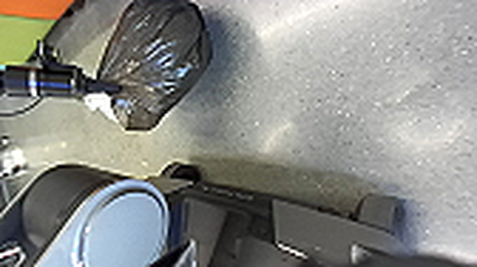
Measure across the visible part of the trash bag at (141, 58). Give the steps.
Actual span: about 20.3 cm
Endpoints: (112, 43), (193, 84)
Span in pixels = sqrt((193 - 112)^2 + (84 - 43)^2) = 91 px
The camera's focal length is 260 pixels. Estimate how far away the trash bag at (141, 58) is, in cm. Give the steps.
Depth = focal length * actual span / span in pixels = 260 * 20.3 / 91 = 58.0 cm
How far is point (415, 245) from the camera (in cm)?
50.9
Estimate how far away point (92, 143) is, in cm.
132.2
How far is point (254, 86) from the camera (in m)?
0.671
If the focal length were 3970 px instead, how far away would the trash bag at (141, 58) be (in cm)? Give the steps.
Depth = focal length * actual span / span in pixels = 3970 * 20.3 / 91 = 885.6 cm
